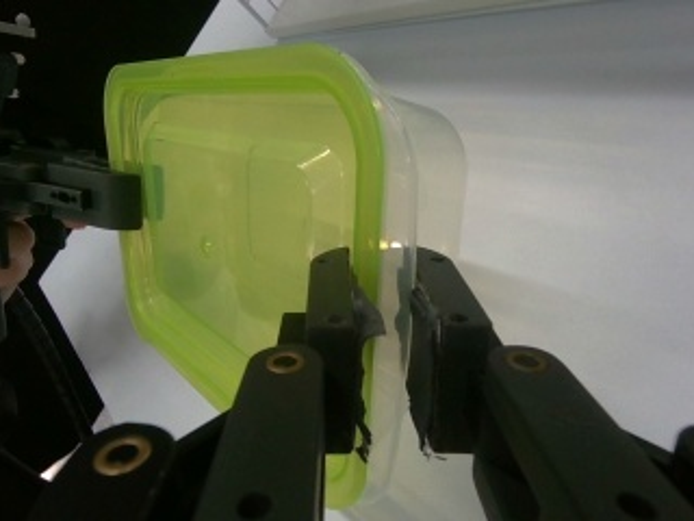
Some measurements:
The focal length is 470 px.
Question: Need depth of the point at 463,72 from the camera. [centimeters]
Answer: approximately 23.2 cm

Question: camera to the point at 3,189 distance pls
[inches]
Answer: approximately 7.8 in

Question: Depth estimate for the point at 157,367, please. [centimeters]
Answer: approximately 28.5 cm

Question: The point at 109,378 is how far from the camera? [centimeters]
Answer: approximately 31.3 cm

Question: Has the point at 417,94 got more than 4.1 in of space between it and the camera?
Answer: yes

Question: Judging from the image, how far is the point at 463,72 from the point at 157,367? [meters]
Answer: approximately 0.240 m

